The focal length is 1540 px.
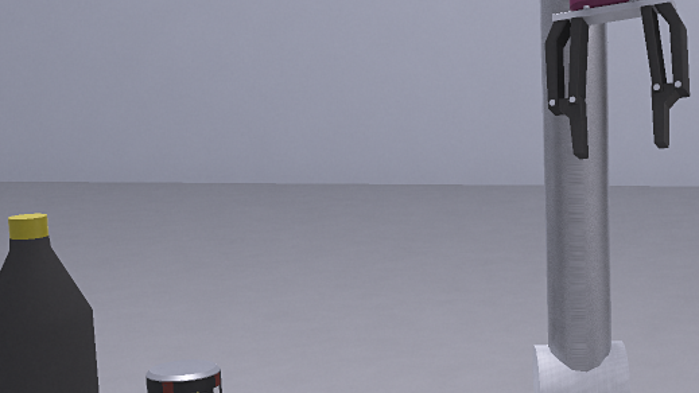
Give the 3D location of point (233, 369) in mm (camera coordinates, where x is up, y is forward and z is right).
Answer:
(-223, 1998, -149)

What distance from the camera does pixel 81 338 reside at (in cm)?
122.1

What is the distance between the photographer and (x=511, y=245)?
2.819 meters

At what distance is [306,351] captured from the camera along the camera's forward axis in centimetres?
207.2

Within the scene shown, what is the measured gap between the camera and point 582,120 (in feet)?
3.567

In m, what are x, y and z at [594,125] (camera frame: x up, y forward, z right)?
(0.061, 1.313, 0.209)

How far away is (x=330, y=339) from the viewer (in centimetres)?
213.5

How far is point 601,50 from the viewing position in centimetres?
130.2

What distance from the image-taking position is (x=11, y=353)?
1.201 m

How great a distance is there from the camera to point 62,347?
120.8 centimetres

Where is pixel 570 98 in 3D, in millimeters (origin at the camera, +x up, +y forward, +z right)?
(69, 1089, 156)

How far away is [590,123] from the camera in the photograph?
1311 mm
